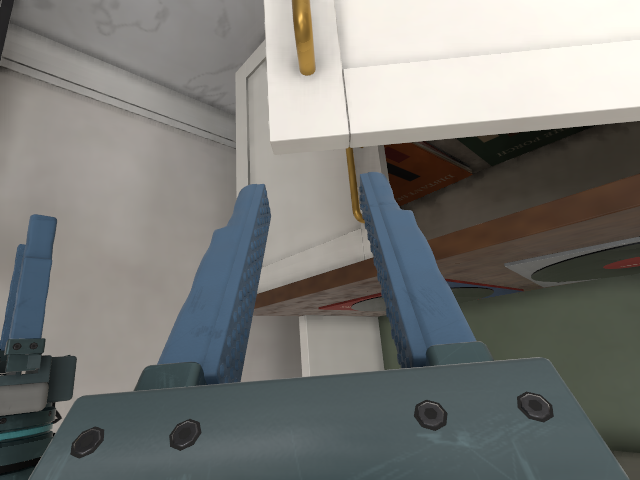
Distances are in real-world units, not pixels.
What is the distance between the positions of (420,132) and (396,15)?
0.106 metres

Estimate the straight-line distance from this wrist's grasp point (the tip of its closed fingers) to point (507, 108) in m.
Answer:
0.169

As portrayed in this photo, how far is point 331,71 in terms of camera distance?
0.267m

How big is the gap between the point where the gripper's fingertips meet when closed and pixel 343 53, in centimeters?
16.7

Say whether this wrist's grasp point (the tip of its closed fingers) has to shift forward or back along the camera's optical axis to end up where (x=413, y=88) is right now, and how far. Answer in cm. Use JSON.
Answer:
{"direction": "forward", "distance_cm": 9.3}

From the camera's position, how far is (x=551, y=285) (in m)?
0.748

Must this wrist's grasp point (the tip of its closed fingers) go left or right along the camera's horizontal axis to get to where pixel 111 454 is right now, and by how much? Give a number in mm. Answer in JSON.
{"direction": "left", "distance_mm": 28}

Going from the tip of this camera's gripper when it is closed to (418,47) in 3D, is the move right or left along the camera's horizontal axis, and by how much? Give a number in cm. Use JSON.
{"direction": "right", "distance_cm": 7.6}

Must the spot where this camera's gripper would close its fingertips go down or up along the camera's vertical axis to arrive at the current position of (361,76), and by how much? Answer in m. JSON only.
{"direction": "up", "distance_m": 0.096}

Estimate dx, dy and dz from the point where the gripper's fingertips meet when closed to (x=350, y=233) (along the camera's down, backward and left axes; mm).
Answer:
(9, -455, -54)

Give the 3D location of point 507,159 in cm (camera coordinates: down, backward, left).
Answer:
(-18.4, -85.2, -42.9)

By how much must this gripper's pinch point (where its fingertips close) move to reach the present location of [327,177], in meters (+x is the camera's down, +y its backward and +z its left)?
(-0.097, -0.532, -0.017)

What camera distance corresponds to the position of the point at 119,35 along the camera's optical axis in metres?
1.028

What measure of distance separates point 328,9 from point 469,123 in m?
0.140

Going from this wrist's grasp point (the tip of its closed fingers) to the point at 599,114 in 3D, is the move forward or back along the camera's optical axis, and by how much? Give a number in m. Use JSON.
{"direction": "forward", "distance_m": 0.085}

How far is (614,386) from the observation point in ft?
2.307

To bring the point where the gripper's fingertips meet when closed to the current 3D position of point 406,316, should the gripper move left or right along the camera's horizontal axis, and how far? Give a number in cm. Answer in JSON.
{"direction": "right", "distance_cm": 2.3}

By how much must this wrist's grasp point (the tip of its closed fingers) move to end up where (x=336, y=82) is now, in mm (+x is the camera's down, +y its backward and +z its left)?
(-92, -97, -14)

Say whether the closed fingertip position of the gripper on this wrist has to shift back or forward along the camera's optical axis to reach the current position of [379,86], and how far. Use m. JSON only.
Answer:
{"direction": "forward", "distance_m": 0.095}

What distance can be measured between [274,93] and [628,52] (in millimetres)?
249
